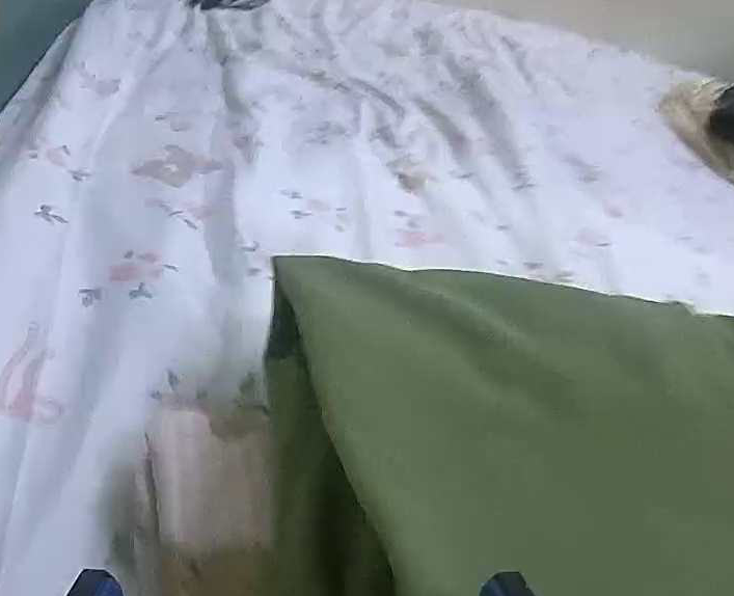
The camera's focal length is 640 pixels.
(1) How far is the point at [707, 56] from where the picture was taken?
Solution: 1291 millimeters
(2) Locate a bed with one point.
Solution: [369, 95]
